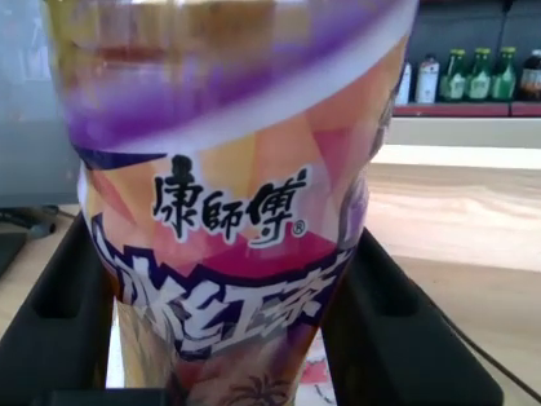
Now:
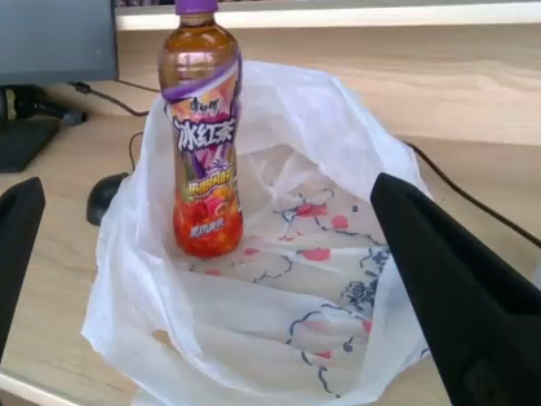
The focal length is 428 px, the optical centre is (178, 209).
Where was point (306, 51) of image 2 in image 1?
hidden
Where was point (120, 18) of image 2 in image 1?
hidden
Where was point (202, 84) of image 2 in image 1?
hidden
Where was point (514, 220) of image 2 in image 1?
[535, 382]
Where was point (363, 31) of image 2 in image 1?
hidden
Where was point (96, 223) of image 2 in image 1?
hidden
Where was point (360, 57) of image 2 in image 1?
hidden
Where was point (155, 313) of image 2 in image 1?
out of view
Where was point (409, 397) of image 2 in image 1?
out of view
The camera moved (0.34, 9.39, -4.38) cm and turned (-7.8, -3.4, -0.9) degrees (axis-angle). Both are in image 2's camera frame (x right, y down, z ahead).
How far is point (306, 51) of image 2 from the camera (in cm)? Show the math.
Same point in image 1: hidden, so can't triangulate
Depth ≈ 59.2 cm
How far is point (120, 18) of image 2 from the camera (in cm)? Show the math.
Same point in image 1: hidden, so can't triangulate
Depth ≈ 57.4 cm
